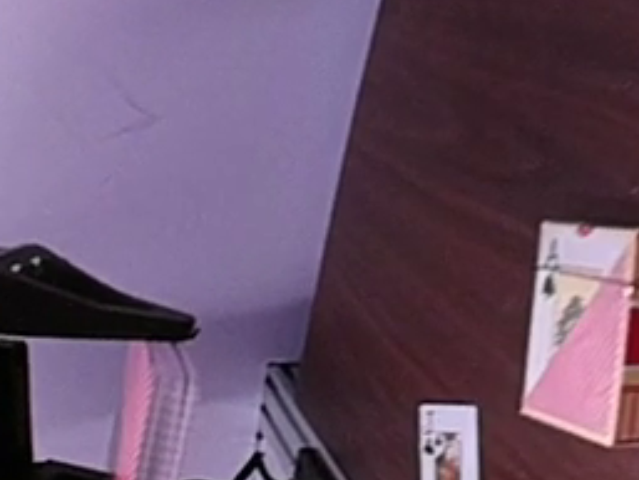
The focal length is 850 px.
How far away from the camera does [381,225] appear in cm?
58.4

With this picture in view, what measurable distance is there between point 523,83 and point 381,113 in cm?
17.7

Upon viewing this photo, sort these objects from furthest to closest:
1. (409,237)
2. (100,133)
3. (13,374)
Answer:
1. (100,133)
2. (409,237)
3. (13,374)

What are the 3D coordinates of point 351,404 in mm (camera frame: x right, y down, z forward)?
(21, 119, 609)

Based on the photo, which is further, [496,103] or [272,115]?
[272,115]

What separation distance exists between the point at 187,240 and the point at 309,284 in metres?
0.121

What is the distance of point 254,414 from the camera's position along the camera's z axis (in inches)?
31.13

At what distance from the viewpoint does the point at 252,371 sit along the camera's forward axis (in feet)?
2.538

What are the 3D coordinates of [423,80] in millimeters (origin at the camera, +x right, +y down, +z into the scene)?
(68, -104, 545)

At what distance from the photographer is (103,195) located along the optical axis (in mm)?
679

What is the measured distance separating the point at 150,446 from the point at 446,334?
0.899 feet

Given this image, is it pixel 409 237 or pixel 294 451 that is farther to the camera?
pixel 294 451

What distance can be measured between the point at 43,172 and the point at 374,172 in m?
0.269

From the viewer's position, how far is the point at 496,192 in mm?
454

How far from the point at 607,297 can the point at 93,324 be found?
20.1 centimetres

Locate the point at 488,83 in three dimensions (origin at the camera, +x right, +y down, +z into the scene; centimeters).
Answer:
(9.6, -9.0, 47.1)

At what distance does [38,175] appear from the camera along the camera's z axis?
2.160 ft

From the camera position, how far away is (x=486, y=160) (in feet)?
1.523

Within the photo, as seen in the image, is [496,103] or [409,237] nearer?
[496,103]

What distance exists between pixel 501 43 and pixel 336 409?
0.306 m

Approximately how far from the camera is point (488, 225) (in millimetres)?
458

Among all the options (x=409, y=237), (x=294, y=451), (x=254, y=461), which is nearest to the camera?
(x=409, y=237)

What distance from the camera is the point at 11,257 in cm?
28.9
